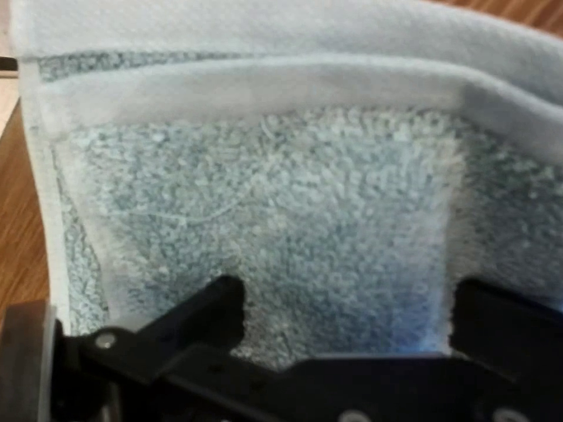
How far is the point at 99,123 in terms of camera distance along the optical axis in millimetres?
123

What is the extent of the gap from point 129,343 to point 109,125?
0.064m

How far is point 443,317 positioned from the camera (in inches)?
5.66

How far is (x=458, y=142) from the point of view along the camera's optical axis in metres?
0.125

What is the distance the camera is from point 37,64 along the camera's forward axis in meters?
0.118

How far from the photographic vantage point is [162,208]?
5.14 inches

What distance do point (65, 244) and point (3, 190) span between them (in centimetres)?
2.6

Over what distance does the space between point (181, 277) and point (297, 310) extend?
40 millimetres

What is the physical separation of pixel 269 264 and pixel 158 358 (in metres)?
0.055

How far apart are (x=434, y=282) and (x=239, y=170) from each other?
72 mm

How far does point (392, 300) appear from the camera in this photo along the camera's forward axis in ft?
0.464

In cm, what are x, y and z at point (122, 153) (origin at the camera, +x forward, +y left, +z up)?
(12.5, 4.7, 1.7)

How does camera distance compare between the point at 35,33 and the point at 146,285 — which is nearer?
the point at 35,33

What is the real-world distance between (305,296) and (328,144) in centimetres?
5.0

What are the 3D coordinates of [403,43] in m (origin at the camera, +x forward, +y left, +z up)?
(0.117, -0.032, 0.045)

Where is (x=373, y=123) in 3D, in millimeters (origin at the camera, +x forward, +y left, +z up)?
(123, -26, 25)

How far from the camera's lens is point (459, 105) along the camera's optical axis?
12.1cm

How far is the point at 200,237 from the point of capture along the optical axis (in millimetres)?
135

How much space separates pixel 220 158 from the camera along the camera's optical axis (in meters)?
0.128
